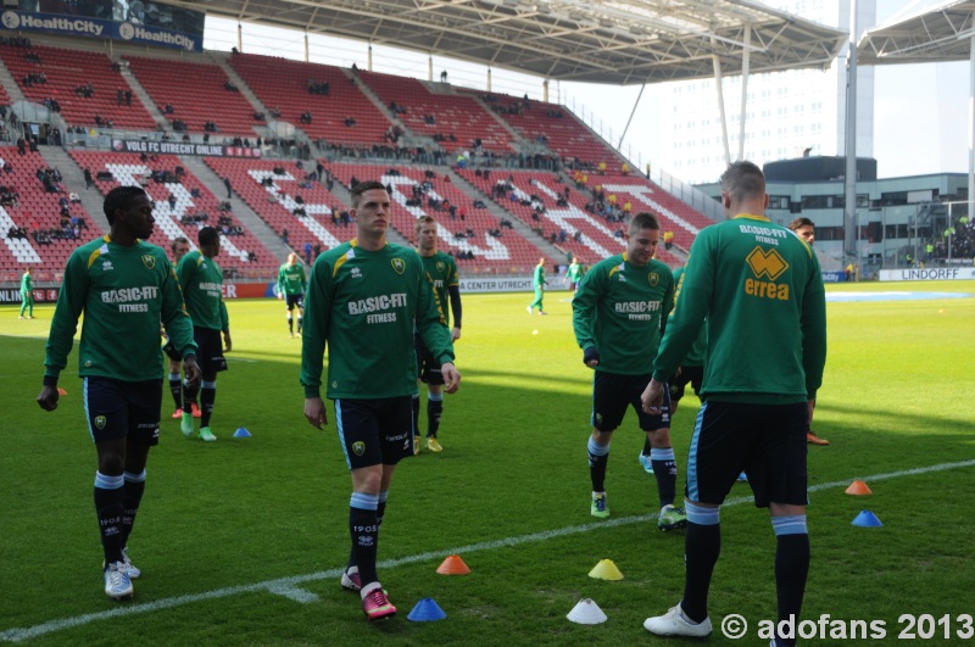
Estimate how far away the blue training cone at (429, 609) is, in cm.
519.1
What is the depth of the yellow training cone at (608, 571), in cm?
585.9
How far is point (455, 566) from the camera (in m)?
5.98
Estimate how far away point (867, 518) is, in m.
6.88
